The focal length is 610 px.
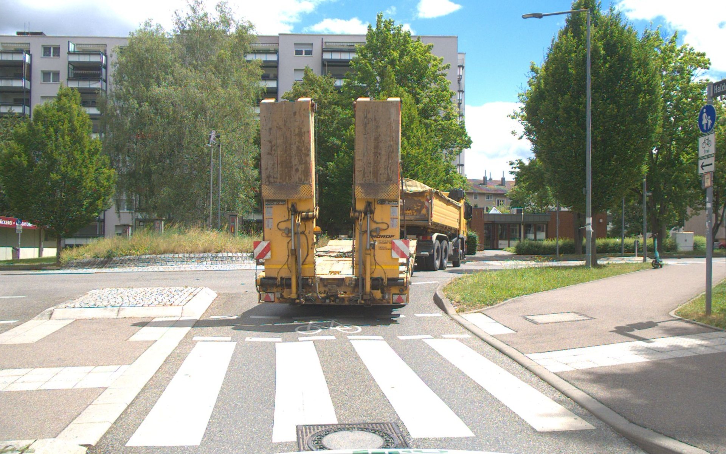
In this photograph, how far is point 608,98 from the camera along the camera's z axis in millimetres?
21516

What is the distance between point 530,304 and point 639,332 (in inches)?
120

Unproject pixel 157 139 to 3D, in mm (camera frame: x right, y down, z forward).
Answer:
(-15455, -5813, 44513)

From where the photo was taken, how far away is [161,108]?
46.2 m

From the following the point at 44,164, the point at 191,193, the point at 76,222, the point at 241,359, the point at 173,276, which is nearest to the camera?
the point at 241,359

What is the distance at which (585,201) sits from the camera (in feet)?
73.2

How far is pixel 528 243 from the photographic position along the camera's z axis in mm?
49792

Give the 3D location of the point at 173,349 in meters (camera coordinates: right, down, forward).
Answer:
(-2.37, 1.46, 7.39)

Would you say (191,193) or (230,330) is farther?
(191,193)

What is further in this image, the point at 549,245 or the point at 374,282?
the point at 549,245

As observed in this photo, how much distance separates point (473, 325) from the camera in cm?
955

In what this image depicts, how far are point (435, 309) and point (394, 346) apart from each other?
3.40 m

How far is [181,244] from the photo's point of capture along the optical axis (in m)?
22.5

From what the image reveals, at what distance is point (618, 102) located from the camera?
21.4 m

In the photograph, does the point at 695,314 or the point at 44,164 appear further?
the point at 44,164

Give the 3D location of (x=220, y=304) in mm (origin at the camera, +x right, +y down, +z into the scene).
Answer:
(-2913, 1512, 11989)

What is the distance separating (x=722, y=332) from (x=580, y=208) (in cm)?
1574

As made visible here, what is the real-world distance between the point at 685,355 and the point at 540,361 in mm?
1537

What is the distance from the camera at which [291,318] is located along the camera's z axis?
10312 mm

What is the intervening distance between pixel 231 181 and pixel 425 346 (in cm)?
3904

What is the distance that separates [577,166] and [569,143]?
859 mm

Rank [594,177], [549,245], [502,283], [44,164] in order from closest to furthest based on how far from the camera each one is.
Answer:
[502,283] < [594,177] < [44,164] < [549,245]

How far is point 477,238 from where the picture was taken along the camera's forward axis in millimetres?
48489
